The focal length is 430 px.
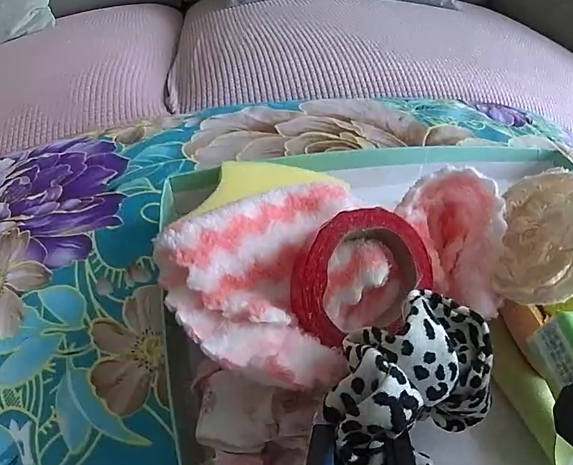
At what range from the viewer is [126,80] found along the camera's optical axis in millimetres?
456

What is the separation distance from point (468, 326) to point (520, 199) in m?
0.09

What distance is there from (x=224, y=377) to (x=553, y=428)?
14.3cm

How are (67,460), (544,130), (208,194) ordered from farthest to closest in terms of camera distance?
1. (544,130)
2. (208,194)
3. (67,460)

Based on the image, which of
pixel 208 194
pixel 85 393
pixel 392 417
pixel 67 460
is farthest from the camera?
pixel 208 194

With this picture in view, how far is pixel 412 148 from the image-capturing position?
0.878ft

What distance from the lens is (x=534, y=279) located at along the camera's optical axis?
151 mm

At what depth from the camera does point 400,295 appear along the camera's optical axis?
0.517ft

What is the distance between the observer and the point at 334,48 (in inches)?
18.72

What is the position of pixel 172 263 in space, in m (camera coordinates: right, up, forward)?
(-0.041, -0.010, 0.150)

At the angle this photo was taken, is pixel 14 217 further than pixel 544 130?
No

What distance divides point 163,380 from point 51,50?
0.56 m

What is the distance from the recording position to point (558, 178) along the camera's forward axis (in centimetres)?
17.7

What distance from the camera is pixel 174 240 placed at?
150 millimetres

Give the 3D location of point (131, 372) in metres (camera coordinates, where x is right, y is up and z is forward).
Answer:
(-0.077, -0.063, 0.190)

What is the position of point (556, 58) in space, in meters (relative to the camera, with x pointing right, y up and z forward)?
(0.431, 0.327, 0.581)

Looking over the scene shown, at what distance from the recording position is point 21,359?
193mm

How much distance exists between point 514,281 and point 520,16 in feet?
3.07

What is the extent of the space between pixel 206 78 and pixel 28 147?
20.2 cm

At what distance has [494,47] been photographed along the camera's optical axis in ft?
1.78

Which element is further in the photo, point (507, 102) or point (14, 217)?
point (507, 102)

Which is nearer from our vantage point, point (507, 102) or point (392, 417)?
point (392, 417)

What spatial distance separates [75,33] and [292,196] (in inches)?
24.45
